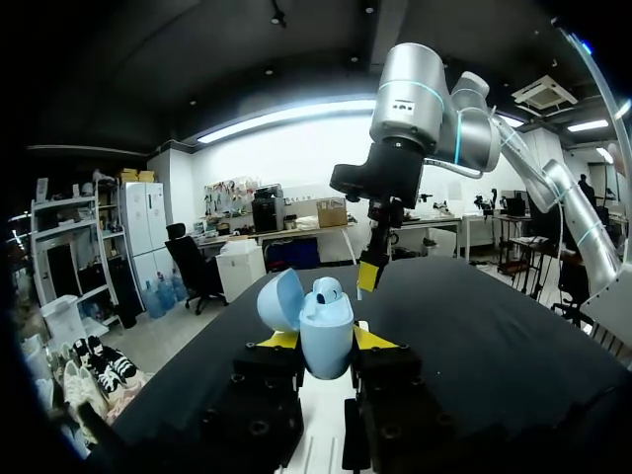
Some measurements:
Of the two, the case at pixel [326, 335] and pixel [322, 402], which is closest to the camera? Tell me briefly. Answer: the case at pixel [326, 335]
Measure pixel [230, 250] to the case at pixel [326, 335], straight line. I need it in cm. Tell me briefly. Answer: Roughly 233.2 centimeters.
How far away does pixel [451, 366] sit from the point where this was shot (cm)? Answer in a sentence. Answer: The depth is 20.3 centimeters.
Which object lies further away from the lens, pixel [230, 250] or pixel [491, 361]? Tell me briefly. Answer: Farther: pixel [230, 250]
